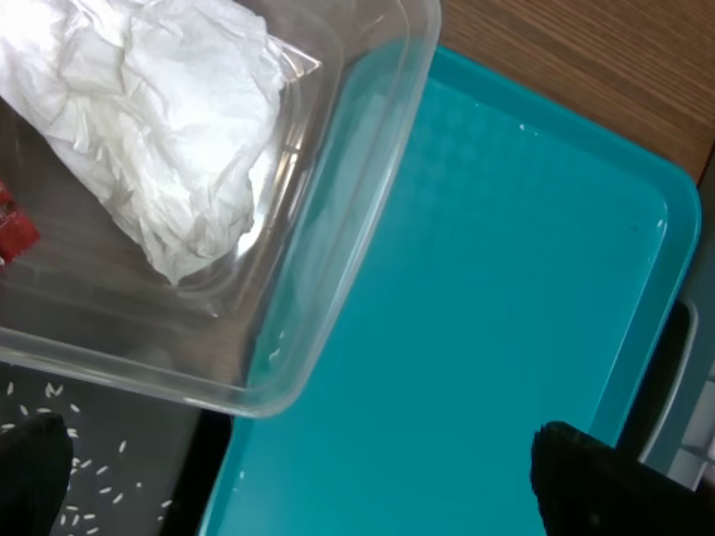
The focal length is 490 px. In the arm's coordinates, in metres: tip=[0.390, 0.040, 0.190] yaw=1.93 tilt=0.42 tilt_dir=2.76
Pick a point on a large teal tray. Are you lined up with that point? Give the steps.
Large teal tray: at (492, 340)
Where the gripper would land: (206, 278)
Gap right in the image: about 0.198 m
Gap up in the image: about -0.053 m
Image right, in the arm's axes = (cos(yaw), sin(yaw)) = (cos(1.93), sin(1.93)) = (-0.352, 0.936)
Image up, in the arm's axes = (-sin(yaw), cos(yaw)) = (-0.936, -0.352)
Move = gap right * image right + gap up * image up = 0.198 * (-0.352, 0.936) + (-0.053) * (-0.936, -0.352) = (-0.020, 0.204) m
Goal = tip + move = (0.390, 0.040) + (-0.020, 0.204) = (0.370, 0.244) m
Length of the move = sqrt((-0.020)^2 + 0.204^2) = 0.205 m
Lined up (within 0.02 m)? 0.205 >= 0.02, so no
